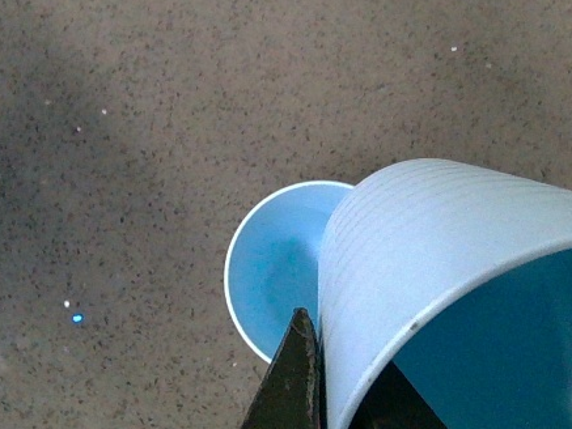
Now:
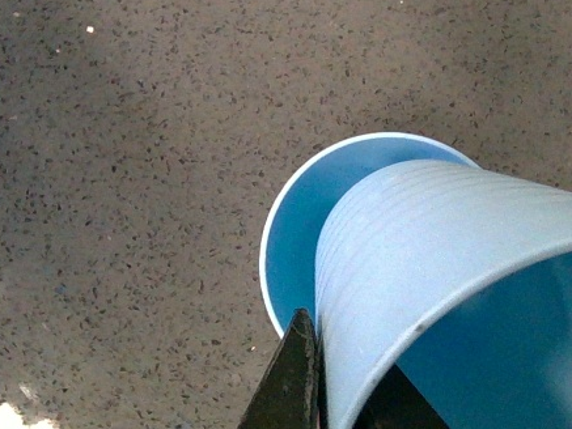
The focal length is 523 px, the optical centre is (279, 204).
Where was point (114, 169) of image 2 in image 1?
[122, 220]
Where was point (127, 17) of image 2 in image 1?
[133, 101]
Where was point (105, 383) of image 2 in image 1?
[113, 395]
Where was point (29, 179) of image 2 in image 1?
[55, 230]
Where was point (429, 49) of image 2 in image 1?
[375, 116]
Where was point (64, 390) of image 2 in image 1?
[80, 401]
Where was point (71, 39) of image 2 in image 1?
[89, 120]
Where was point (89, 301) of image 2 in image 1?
[101, 327]
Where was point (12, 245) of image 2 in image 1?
[40, 283]
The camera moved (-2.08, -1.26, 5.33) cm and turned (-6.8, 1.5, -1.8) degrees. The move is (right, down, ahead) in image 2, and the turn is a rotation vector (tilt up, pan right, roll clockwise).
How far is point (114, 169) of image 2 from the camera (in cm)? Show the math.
In image 1: (122, 220)
Lens distortion: small
Corrected for the turn = (122, 220) rotated by (6.8, -1.5, 1.8) degrees = (107, 152)
Disparity in y = 152 - 169 = -17 px
Pixels from centre = 152 - 204 = -52 px
Depth = (focal length * move down - pixels from centre * move ahead) / disparity = (523 * (-1.26) - (-52) * 5.33) / (-17) = (-658.98 - (-277.16)) / (-17) = -381.82 / (-17) = 22.5 cm
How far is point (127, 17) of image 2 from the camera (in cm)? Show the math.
In image 1: (133, 101)
Lens distortion: small
Corrected for the turn = (133, 101) rotated by (6.8, -1.5, 1.8) degrees = (118, 29)
Disparity in y = 29 - 17 = 12 px
Pixels from centre = 29 - 204 = -175 px
Depth = (focal length * move down - pixels from centre * move ahead) / disparity = (523 * (-1.26) - (-175) * 5.33) / 12 = (-658.98 - (-932.75)) / 12 = 273.77 / 12 = 22.8 cm
